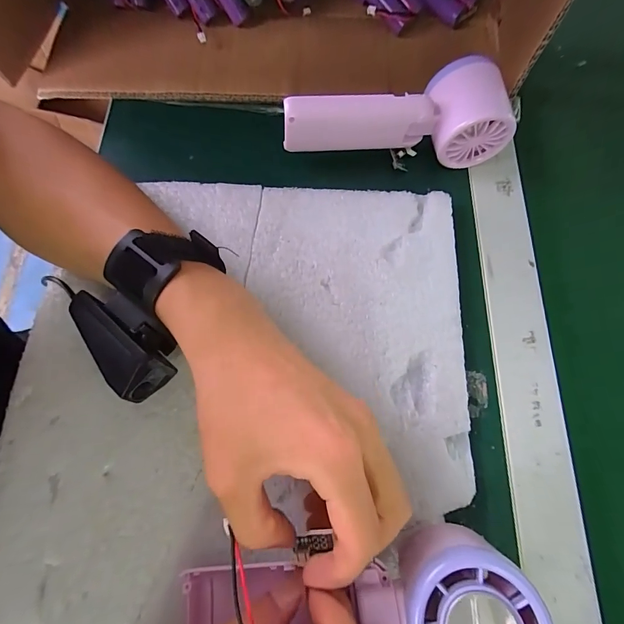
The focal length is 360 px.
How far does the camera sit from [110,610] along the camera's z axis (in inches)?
7.52

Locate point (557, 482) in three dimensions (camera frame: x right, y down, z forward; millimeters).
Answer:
(150, 104, 222)

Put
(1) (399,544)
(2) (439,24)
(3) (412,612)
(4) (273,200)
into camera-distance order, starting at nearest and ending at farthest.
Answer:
1. (3) (412,612)
2. (1) (399,544)
3. (4) (273,200)
4. (2) (439,24)

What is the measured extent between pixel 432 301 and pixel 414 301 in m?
0.012

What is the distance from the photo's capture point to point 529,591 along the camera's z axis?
0.490 feet

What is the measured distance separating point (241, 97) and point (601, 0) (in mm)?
653

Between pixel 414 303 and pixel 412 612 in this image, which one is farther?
pixel 414 303

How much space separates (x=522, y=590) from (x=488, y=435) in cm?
9.3

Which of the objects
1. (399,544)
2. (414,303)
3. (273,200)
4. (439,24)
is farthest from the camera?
(439,24)

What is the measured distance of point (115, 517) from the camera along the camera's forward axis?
8.02 inches

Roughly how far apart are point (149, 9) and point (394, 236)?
311 mm

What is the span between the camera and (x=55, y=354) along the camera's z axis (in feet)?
0.765

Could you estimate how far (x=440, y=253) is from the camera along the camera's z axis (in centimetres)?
25.7

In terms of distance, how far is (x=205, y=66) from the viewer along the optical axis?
306 mm

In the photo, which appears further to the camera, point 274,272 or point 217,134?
point 217,134

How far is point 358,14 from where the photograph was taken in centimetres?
34.0

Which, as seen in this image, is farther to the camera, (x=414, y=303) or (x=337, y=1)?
(x=337, y=1)

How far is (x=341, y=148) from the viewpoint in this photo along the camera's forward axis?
0.280 metres

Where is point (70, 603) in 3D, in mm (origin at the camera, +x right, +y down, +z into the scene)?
(-127, 153, 191)

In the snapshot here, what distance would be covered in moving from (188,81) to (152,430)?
0.276 meters

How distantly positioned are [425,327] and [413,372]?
3.1 cm

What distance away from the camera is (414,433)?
0.221 meters

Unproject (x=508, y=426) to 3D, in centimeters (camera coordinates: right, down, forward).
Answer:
(12.6, 7.4, 23.4)
